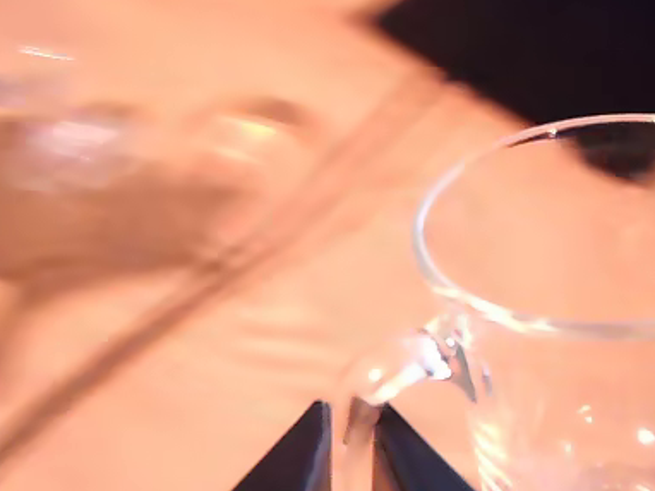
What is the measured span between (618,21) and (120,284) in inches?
10.13

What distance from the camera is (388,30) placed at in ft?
1.341

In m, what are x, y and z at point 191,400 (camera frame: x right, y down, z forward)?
(-0.052, 0.059, 0.295)

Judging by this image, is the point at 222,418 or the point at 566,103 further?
the point at 566,103

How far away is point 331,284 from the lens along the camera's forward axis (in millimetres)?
314

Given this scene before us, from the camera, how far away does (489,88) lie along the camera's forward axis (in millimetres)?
358

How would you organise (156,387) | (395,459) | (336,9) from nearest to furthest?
(395,459)
(156,387)
(336,9)

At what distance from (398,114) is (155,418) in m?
0.177

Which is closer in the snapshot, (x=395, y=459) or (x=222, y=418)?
(x=395, y=459)

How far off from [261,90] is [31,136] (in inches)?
5.04

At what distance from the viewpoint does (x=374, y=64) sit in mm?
396

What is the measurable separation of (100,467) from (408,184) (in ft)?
0.555

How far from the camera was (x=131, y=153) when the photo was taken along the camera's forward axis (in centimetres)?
39.5

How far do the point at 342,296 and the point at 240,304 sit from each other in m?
0.043

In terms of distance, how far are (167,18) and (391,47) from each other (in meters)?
0.148

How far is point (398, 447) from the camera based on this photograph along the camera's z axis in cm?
11.1

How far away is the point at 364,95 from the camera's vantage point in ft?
1.257

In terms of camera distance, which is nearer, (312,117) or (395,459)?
(395,459)

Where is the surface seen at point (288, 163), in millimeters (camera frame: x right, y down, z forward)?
(-18, -38, 364)

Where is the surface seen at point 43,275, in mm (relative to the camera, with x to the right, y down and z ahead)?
(-128, 14, 355)

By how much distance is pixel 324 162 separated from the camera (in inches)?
14.16

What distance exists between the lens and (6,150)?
421 mm

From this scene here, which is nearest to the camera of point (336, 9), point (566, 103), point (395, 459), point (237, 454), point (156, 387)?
point (395, 459)
